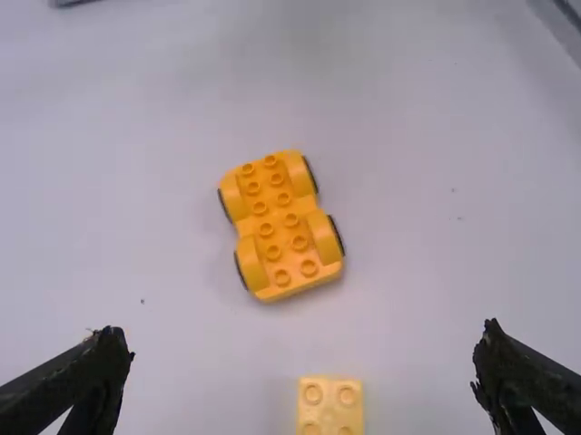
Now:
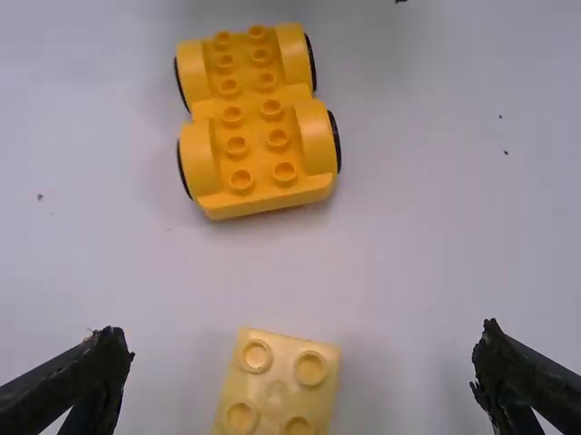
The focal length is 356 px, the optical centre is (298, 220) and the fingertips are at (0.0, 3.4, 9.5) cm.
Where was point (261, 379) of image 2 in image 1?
[318, 407]
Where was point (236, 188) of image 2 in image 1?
[279, 282]
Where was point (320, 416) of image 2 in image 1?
[356, 424]
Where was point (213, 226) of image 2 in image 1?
[265, 305]
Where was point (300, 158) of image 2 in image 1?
[316, 254]
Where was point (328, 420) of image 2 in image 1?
[362, 426]
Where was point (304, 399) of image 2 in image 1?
[345, 415]
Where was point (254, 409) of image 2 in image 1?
[317, 425]
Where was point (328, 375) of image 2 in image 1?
[357, 398]
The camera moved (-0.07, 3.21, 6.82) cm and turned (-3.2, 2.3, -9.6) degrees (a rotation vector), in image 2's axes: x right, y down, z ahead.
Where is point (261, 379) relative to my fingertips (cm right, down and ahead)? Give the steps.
Match in image 1: (318, 407)
Lens distortion: small, but the parallax is too slight for a reliable depth
Depth by eye ≈ 10.3 cm
Right of the camera = (x − centre x) × depth / focal length = (261 − 298) × 10.3 / 356 = -1.1 cm
Down from the camera = (y − centre y) × depth / focal length = (379 − 220) × 10.3 / 356 = 4.6 cm
Offset = (right, down, depth) − fingertips = (-1.1, 4.6, 10.3) − (0.0, 3.4, 9.5) = (-1.1, 1.2, 0.8) cm
Would closing now pinch that exact spot? maybe
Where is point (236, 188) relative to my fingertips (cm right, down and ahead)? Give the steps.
Match in image 1: (279, 282)
Lens distortion: small
Corrected for the turn = (279, 282) rotated by (3.2, -2.3, 9.6) degrees = (257, 257)
Shift in y = 257 − 188 = 69 px
Pixels from centre = 257 − 220 = 37 px
Depth = (focal length × move down − pixels from centre × move ahead) / shift = (356 × 3.21 − 37 × 6.82) / 69 = (1142.76 − 252.34) / 69 = 890.42 / 69 = 12.9 cm
Right of the camera = (x − centre x) × depth / focal length = (236 − 298) × 12.9 / 356 = -2.2 cm
Down from the camera = (y − centre y) × depth / focal length = (188 − 220) × 12.9 / 356 = -1.2 cm
Offset = (right, down, depth) − fingertips = (-2.2, -1.2, 12.9) − (0.0, 3.4, 9.5) = (-2.2, -4.6, 3.4) cm
Would closing now pinch that exact spot? no
